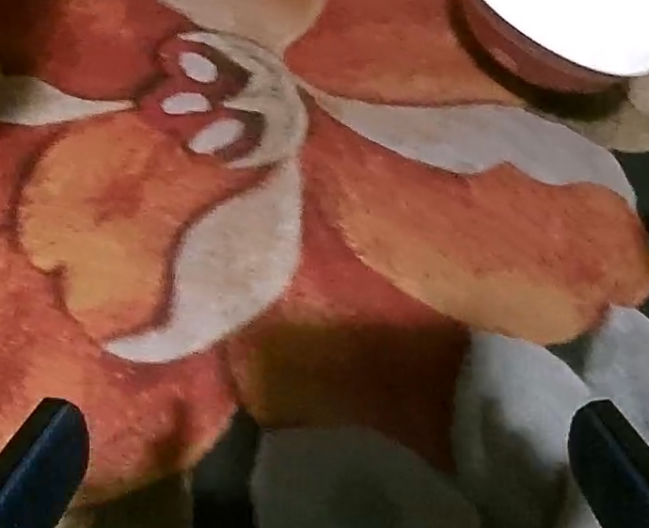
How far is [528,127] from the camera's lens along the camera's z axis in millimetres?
250

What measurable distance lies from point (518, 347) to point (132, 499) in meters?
0.149

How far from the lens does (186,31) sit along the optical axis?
238 millimetres

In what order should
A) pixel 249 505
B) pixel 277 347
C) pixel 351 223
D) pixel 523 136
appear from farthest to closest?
pixel 523 136
pixel 351 223
pixel 277 347
pixel 249 505

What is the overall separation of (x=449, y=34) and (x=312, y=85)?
7.9cm

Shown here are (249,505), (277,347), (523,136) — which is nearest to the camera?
(249,505)

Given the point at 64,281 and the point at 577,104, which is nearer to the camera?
the point at 64,281

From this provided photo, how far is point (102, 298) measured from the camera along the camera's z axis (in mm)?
192

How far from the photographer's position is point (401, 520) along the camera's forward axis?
0.183 meters

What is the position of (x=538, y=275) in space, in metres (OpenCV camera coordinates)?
(0.087, 0.005, 0.224)

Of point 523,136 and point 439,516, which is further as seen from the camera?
point 523,136

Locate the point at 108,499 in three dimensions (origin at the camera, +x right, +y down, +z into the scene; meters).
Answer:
(-0.071, 0.077, 0.169)

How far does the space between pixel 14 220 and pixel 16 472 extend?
140 millimetres

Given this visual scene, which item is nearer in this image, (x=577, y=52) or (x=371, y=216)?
(x=371, y=216)

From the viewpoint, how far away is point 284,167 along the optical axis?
222 millimetres

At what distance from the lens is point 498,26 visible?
21.6cm

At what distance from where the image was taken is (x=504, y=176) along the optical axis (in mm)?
238

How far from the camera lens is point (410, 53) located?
25.4 centimetres

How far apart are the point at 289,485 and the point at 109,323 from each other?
8.2 centimetres

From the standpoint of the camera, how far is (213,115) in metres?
0.225

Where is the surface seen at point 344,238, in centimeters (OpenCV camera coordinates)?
(0.7, -0.9, 21.5)

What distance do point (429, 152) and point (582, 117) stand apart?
0.091 meters

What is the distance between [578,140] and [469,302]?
106 mm
